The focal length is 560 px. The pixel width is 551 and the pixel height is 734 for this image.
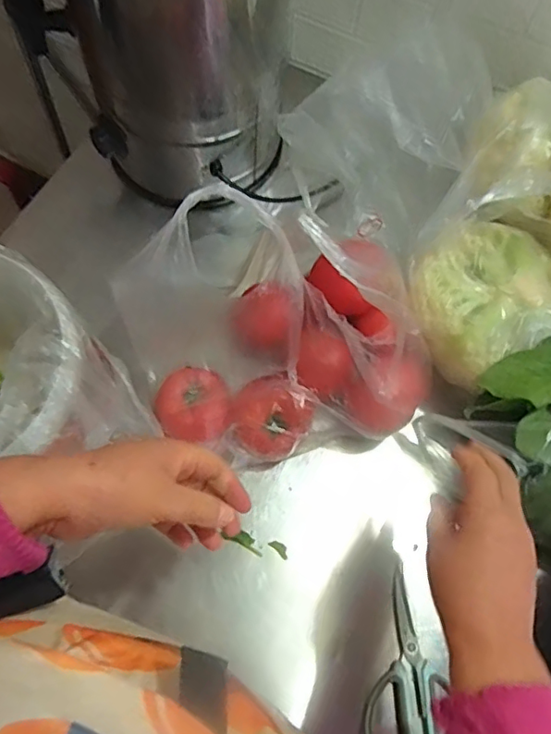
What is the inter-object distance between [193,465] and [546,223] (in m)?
0.51

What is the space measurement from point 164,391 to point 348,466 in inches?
8.92

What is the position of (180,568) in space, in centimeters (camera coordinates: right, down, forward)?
(-10.1, 21.6, 60.0)

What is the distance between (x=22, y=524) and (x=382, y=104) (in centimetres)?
52.7

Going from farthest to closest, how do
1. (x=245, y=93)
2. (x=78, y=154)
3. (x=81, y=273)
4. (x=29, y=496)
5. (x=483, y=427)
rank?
1. (x=81, y=273)
2. (x=78, y=154)
3. (x=245, y=93)
4. (x=483, y=427)
5. (x=29, y=496)

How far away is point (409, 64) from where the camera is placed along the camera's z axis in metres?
0.64

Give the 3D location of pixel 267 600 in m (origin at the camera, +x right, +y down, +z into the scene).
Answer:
(-0.008, 0.243, 0.584)

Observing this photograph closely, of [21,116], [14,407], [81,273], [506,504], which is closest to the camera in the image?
[506,504]

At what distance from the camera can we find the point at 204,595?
586 mm

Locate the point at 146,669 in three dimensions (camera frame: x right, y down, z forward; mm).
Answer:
(-80, 187, 346)

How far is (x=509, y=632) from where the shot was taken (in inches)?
14.16

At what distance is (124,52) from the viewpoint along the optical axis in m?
0.61

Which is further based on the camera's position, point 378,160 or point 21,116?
point 21,116

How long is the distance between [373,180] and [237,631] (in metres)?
0.58

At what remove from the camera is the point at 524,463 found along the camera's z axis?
0.53 meters

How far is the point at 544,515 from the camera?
537 mm

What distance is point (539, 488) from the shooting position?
529 millimetres

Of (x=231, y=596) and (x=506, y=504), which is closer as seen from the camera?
(x=506, y=504)

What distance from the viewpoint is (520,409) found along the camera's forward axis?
561mm

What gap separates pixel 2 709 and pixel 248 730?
169 millimetres

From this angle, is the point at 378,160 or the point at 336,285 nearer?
the point at 336,285

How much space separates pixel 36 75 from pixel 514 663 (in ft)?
3.68

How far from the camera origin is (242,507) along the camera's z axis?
43.8 centimetres
